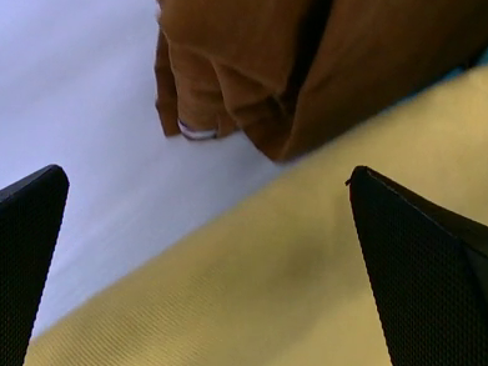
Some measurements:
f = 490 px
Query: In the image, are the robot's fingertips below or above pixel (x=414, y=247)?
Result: Above
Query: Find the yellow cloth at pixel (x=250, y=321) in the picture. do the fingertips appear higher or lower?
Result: Higher
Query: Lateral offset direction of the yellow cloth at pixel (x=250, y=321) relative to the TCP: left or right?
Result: Right
